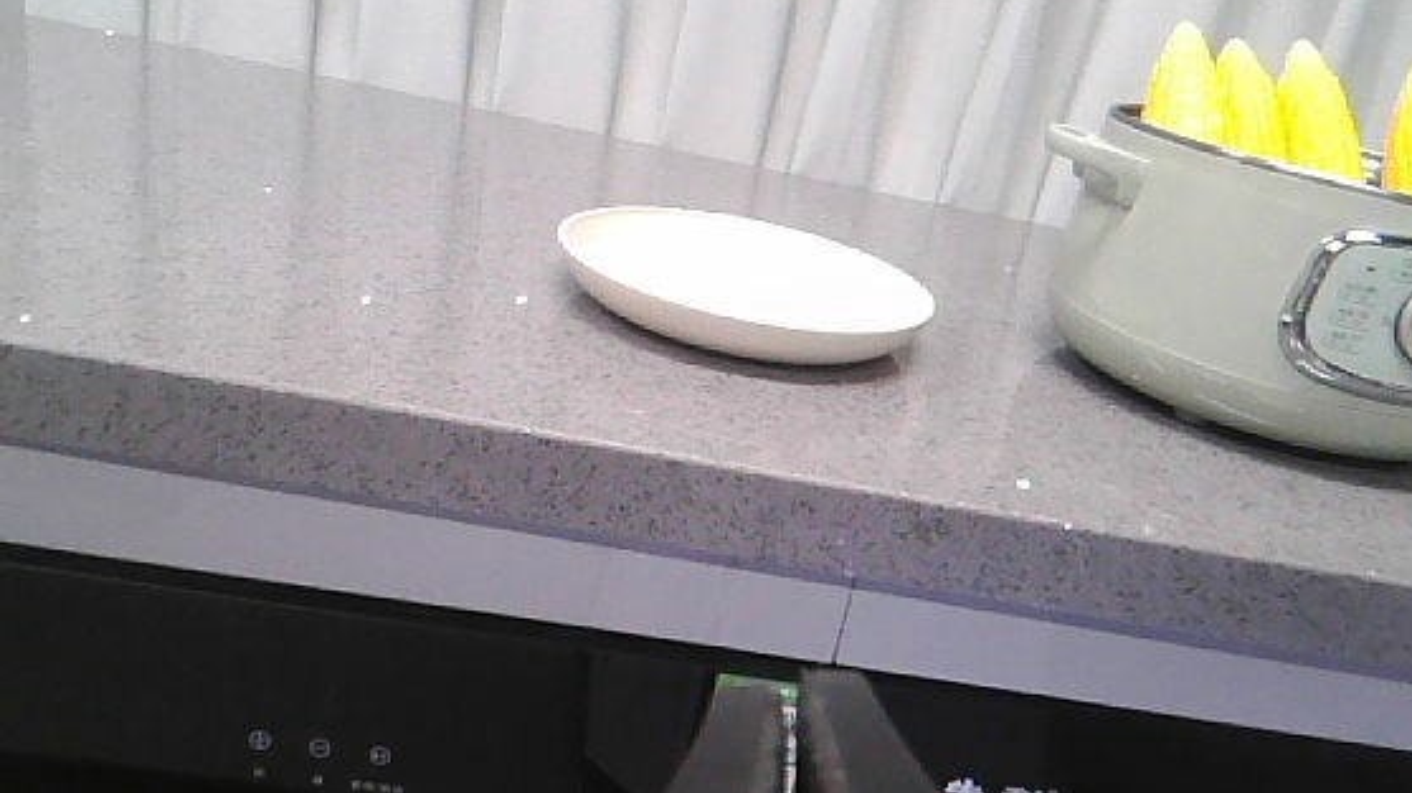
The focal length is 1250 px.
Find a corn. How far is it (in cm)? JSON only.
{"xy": [1306, 110], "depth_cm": 73.2}
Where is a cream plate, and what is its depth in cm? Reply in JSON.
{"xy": [746, 282], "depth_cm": 69.5}
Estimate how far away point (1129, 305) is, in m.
0.631
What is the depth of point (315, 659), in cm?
51.8
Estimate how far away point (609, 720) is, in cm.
53.8
